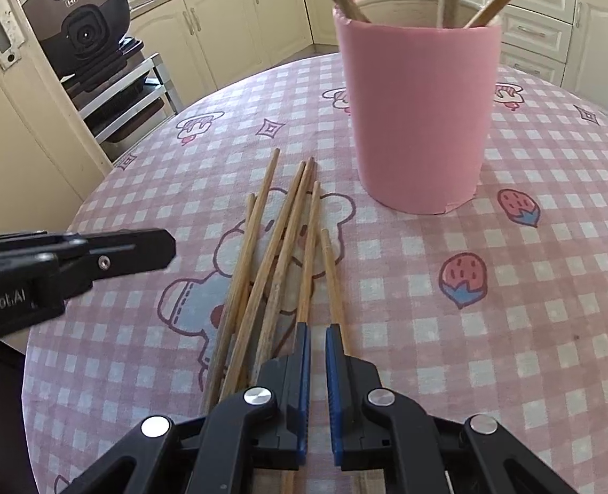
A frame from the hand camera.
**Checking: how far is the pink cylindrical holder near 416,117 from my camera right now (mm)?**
~132 mm.

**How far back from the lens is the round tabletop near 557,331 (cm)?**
~12.1 cm.

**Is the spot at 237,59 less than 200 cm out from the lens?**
Yes.

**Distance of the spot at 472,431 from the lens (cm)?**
~6.0 cm.

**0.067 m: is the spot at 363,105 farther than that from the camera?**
Yes.

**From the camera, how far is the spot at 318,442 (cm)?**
~12.2 cm.

